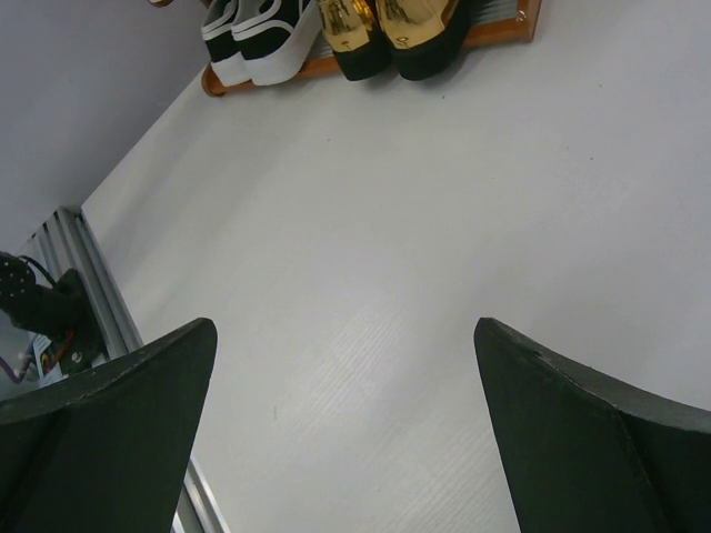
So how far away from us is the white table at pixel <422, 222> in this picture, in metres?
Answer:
0.419
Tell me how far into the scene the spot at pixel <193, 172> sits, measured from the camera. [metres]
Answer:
0.650
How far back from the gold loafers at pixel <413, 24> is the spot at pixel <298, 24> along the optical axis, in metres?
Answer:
0.141
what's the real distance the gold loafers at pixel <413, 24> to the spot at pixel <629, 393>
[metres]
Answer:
0.426
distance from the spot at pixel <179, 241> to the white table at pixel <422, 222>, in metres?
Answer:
0.352
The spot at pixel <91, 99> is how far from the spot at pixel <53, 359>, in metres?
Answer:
0.457
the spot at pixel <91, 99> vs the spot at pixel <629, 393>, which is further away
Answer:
spot at pixel <91, 99>
